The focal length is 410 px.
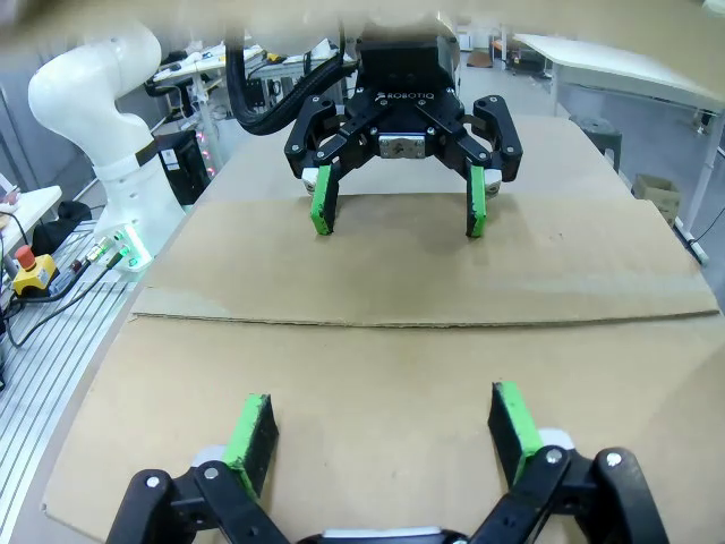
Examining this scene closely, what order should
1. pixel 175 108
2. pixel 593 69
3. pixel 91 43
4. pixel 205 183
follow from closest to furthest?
pixel 91 43, pixel 593 69, pixel 205 183, pixel 175 108

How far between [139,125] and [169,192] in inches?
5.37

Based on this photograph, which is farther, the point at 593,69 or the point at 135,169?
the point at 593,69

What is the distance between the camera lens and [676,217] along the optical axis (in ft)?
5.698

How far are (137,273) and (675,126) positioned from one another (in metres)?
4.478

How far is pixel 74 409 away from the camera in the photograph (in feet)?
0.932

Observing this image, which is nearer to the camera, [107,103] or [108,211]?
[107,103]

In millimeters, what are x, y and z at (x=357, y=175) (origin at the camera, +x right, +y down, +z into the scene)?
(-8, -143, 533)

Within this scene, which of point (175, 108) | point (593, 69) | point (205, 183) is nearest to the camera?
point (593, 69)

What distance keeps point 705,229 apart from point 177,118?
4.512 m

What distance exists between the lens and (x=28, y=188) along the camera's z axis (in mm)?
2449

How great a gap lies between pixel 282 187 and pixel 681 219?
95.57 inches

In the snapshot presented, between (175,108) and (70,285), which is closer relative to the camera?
(70,285)

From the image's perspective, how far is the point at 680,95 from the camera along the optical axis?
3.466ft

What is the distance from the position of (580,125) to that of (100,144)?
2146mm

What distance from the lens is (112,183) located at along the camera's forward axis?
553 mm

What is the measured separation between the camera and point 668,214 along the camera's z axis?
1.707 metres

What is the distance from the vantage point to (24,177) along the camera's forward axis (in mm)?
2381

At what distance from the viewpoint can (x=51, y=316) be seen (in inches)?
22.76

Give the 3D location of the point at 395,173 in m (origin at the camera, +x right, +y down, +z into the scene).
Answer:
(0.043, -0.143, 0.526)

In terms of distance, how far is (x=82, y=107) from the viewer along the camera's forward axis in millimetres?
424

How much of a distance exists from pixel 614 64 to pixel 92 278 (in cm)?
169.1

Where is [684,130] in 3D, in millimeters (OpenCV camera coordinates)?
(3147, -1479, 2915)
